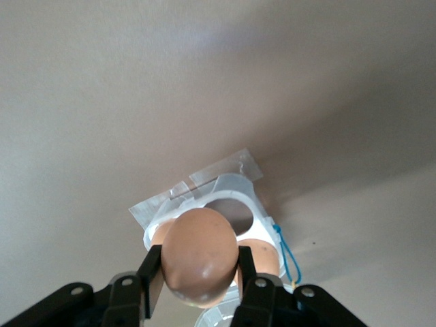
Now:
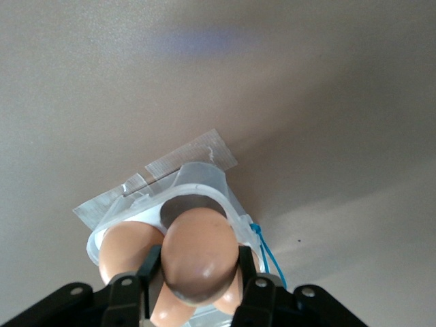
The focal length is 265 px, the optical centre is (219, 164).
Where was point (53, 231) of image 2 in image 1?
[111, 225]
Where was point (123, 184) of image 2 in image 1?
[171, 189]
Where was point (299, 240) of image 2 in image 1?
[314, 243]
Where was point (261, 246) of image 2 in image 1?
[281, 244]
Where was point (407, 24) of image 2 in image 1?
[398, 71]
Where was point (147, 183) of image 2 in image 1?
[189, 189]
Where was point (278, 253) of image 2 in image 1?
[297, 253]
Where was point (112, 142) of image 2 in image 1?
[165, 156]
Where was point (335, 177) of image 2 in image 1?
[344, 189]
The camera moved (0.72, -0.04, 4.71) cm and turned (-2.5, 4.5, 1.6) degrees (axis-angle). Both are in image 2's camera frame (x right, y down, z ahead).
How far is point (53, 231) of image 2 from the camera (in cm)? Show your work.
In image 1: (111, 225)
Lens distortion: small
With the camera's turn undone = (111, 225) rotated by (2.5, -4.5, -1.6) degrees = (89, 218)
Shift in x = 89 - 53 = 36 px
Pixels from centre = 89 - 219 = -130 px
Depth = (focal length * move right - pixels from centre * move ahead) / shift = (265 * 0.72 - (-130) * 4.71) / 36 = (190.8 - (-612.3)) / 36 = 803.1 / 36 = 22.3 cm
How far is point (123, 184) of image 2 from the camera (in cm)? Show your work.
In image 1: (171, 189)
Lens distortion: small
With the camera's turn undone = (171, 189) rotated by (2.5, -4.5, -1.6) degrees = (150, 179)
Shift in x = 150 - 123 = 27 px
Pixels from centre = 150 - 219 = -69 px
Depth = (focal length * move right - pixels from centre * move ahead) / shift = (265 * 0.72 - (-69) * 4.71) / 27 = (190.8 - (-324.99)) / 27 = 515.79 / 27 = 19.1 cm
